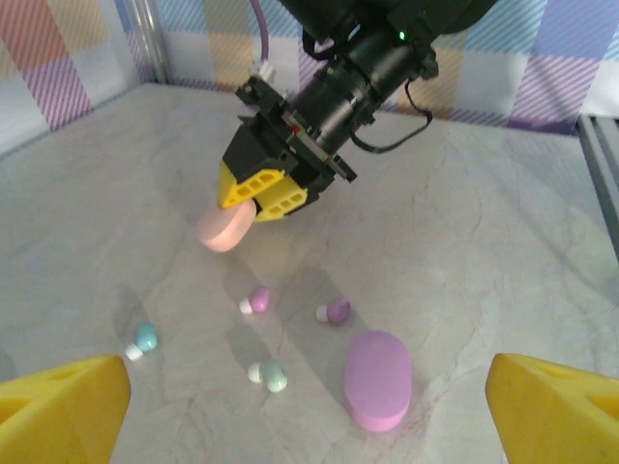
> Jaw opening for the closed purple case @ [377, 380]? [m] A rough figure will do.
0.04 m
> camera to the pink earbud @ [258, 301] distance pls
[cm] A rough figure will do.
29 cm
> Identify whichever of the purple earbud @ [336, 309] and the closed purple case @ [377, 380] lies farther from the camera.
The purple earbud
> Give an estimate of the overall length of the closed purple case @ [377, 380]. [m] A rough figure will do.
0.06 m
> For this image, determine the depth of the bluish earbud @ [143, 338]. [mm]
267 mm
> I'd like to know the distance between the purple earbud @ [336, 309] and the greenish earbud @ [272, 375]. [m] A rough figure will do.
0.07 m
